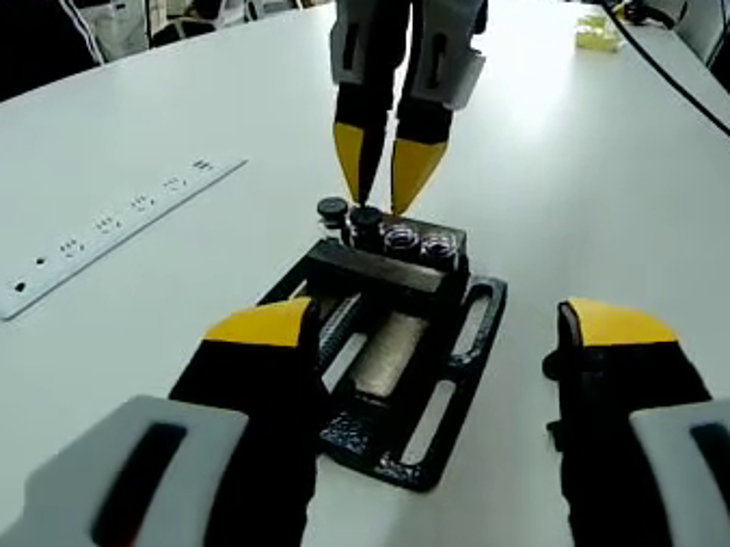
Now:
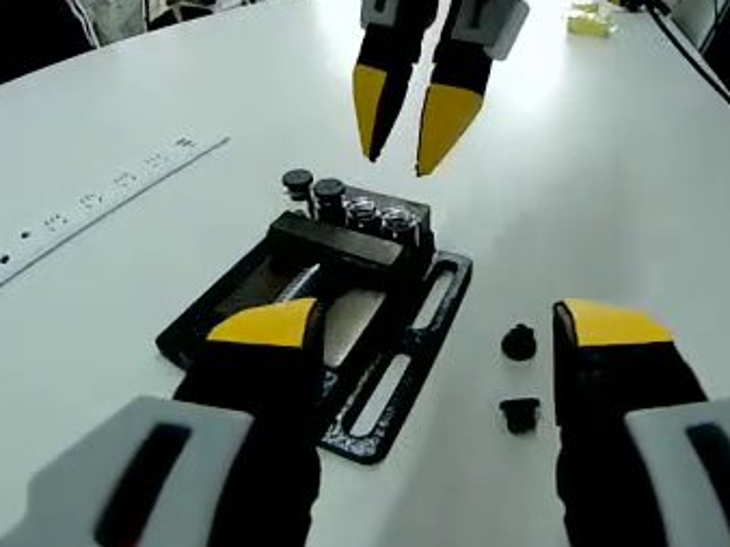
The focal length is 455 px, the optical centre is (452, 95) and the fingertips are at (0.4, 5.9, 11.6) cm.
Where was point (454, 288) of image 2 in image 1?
[492, 312]
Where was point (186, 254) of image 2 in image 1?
[213, 282]
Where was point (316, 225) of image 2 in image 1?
[353, 254]
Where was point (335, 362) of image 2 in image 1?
[379, 390]
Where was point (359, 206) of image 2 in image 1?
[397, 233]
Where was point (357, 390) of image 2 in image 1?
[405, 418]
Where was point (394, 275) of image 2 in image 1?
[434, 302]
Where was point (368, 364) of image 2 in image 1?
[414, 392]
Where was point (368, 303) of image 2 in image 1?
[410, 330]
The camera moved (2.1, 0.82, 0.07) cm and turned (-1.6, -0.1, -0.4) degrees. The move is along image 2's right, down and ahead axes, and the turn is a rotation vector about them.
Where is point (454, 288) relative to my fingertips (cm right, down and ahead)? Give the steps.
In image 1: (492, 312)
Lens distortion: too large to triangulate
Depth ≈ 25.1 cm
Right of the camera ≈ 0.1 cm
Down from the camera ≈ 11.3 cm
Offset = (right, down, depth) - fingertips = (0.1, 11.3, 25.1) - (0.4, 5.9, 11.6) = (-0.3, 5.4, 13.5) cm
Between the fingers? no
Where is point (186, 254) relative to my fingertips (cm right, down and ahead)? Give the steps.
In image 1: (213, 282)
Lens distortion: too large to triangulate
Depth ≈ 26.2 cm
Right of the camera ≈ -18.3 cm
Down from the camera ≈ 10.9 cm
Offset = (right, down, depth) - fingertips = (-18.3, 10.9, 26.2) - (0.4, 5.9, 11.6) = (-18.7, 5.0, 14.6) cm
Between the fingers? no
